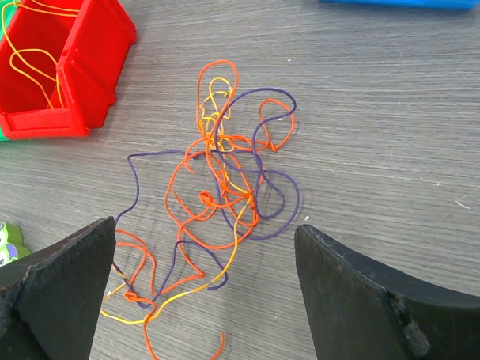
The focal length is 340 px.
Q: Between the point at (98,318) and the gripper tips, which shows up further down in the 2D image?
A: In the 2D image, the point at (98,318) appears further down.
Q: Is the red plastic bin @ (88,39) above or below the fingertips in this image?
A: In the image, the red plastic bin @ (88,39) is above the fingertips.
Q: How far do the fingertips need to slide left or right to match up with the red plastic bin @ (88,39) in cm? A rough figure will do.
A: To be in line with the red plastic bin, the fingertips should slide 12cm left.
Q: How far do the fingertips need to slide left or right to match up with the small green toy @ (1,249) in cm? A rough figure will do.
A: To be in line with the small green toy @ (1,249), the fingertips should slide 20cm left.
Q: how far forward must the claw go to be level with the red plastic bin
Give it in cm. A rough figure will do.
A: Projected onto the approach axis, the distance from the fingertips to the red plastic bin comes to 25cm.
